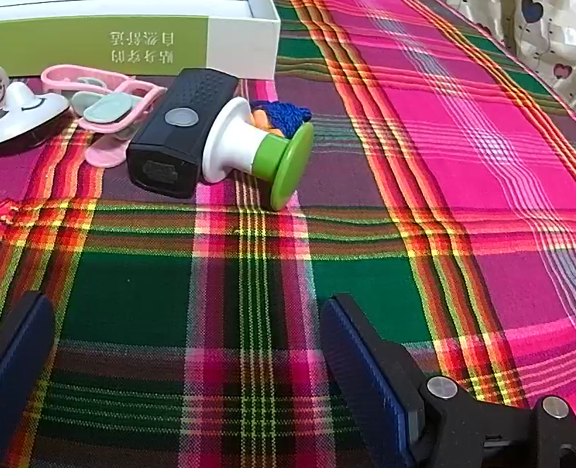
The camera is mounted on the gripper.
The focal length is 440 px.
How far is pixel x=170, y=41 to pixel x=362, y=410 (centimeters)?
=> Around 18.8 centimeters.
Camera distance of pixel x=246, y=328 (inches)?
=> About 4.9 inches from the camera.
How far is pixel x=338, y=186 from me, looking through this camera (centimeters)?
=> 17.5 centimeters, roughly.
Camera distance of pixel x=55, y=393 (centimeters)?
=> It's 9.7 centimeters away.
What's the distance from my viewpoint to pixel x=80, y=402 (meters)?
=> About 0.097 meters from the camera.
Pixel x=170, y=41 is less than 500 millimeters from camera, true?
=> Yes.
